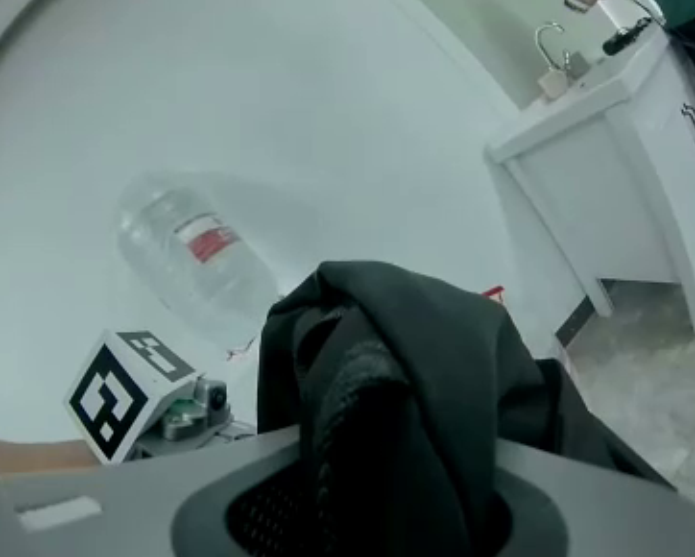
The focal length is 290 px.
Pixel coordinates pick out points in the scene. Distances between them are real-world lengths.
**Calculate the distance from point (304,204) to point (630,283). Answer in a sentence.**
The segment joining point (304,204) and point (630,283) has a length of 51.3in.

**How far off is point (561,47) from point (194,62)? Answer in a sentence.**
A string stretched from point (194,62) to point (561,47) would measure 55.3in.

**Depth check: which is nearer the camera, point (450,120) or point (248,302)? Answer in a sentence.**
Of point (450,120) and point (248,302), the camera is closer to point (248,302).

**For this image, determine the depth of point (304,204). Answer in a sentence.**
Point (304,204) is at a depth of 34.2in.

